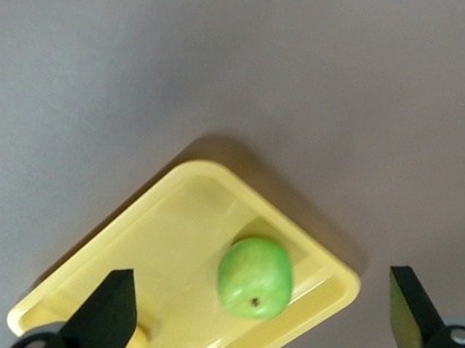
end effector approach offset of the green fruit @ <255, 278> (mm) ... 245
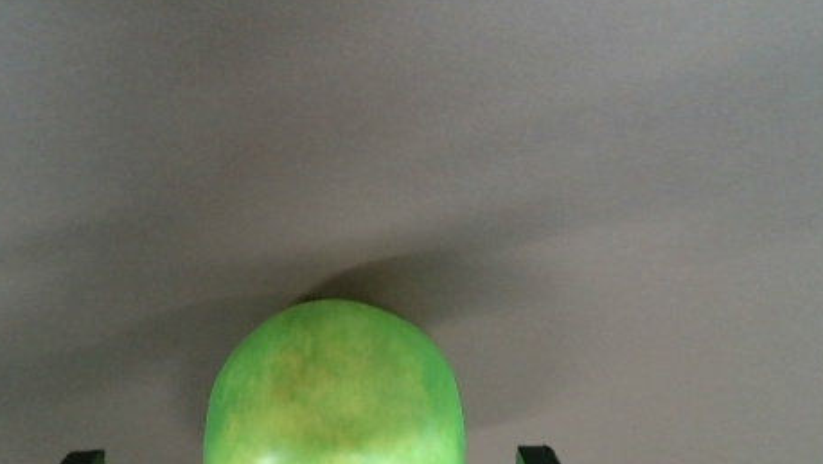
end effector approach offset of the apple @ <336, 430> (mm) ... 22
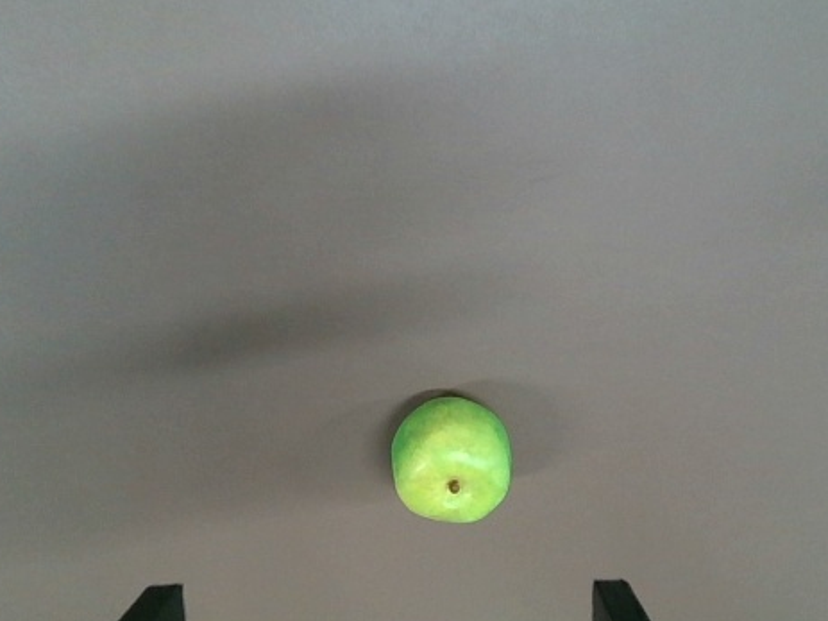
end effector approach offset of the green fruit @ <449, 446> (mm) ... 270
